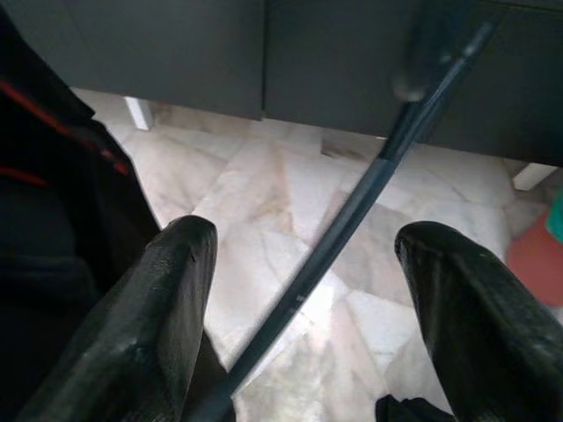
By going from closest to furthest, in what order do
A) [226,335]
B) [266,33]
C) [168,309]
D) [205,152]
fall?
[168,309]
[266,33]
[226,335]
[205,152]

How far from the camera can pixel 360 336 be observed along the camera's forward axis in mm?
788

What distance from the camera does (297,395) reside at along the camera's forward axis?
2.373 feet

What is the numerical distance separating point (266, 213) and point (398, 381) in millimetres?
484

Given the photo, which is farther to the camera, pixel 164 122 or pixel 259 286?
pixel 164 122

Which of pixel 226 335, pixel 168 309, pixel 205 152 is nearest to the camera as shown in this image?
pixel 168 309

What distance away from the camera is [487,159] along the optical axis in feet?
3.42

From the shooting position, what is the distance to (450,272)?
0.237ft

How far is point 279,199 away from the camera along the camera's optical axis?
3.070ft

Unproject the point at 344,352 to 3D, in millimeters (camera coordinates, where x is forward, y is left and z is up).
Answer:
(770, -127, -308)

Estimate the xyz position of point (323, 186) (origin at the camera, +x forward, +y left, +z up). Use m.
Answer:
(0.963, -0.102, 0.063)

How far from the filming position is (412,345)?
78.7cm

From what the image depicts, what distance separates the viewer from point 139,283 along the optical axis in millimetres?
64

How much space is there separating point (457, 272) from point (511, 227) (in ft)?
3.40

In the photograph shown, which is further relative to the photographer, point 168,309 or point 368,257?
point 368,257

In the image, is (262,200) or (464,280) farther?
(262,200)

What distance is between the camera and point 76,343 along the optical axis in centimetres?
5.7

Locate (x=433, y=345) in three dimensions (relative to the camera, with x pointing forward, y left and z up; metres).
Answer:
(0.080, -0.033, -0.031)

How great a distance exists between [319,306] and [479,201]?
53.5 cm

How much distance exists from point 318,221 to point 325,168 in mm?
167

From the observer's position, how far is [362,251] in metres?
0.89

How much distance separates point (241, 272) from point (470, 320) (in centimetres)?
79.7

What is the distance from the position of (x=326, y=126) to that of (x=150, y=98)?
15.86 inches
